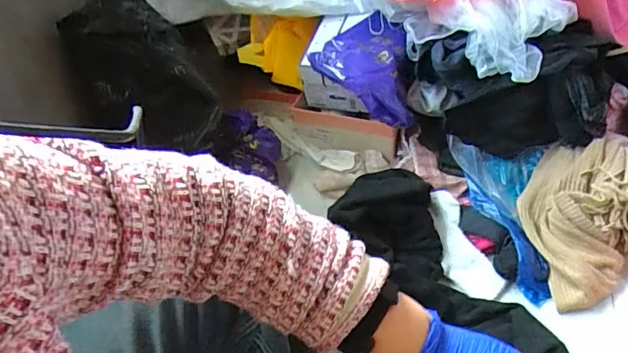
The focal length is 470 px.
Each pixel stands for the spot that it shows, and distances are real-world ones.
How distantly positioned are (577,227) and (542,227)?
74 millimetres

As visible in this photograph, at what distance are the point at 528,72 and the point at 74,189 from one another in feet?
2.617

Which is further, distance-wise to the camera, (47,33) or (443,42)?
(47,33)

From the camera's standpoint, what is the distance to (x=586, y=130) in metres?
0.890

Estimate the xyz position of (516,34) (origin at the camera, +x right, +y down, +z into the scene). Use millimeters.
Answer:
(370, -259, 842)

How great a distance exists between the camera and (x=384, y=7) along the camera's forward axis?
105.5 centimetres

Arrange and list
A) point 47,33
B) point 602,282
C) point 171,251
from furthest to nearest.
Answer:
1. point 47,33
2. point 602,282
3. point 171,251

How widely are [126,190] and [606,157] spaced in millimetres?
887

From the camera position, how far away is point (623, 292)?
84.6cm

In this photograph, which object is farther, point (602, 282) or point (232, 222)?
point (602, 282)

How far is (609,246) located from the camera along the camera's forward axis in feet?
2.731

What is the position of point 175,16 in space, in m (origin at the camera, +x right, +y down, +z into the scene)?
(-0.323, -0.377, 1.208)

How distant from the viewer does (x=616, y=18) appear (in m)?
1.056

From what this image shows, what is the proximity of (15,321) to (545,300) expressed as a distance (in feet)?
2.855

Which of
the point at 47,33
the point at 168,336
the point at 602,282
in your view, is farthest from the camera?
the point at 47,33

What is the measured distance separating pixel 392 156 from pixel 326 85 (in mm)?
228

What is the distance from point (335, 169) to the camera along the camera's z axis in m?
1.119

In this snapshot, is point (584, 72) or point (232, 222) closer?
point (232, 222)

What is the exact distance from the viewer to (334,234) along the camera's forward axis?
1.289ft

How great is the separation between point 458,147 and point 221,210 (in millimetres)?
800

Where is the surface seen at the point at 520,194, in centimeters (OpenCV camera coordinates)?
(46.4, 3.8, 101.1)

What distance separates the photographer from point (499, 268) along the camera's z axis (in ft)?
2.924

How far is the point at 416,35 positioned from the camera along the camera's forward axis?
3.216 feet
